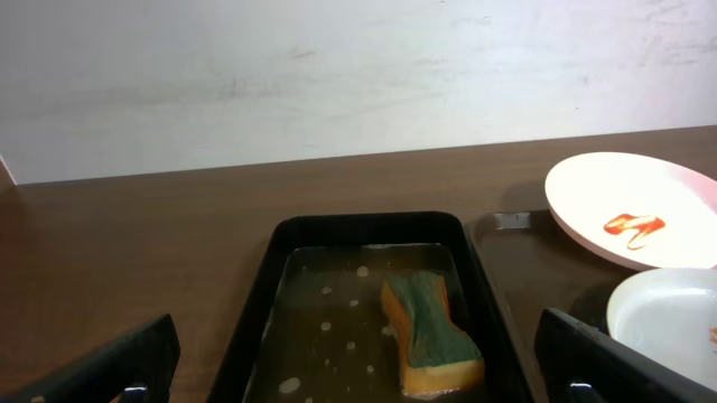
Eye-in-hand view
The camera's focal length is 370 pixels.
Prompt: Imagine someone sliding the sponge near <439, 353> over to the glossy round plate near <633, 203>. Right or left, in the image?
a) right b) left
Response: a) right

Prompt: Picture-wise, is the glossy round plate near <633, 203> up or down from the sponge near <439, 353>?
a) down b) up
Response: b) up

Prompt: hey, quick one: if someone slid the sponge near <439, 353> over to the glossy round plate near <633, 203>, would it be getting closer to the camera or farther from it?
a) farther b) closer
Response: a) farther

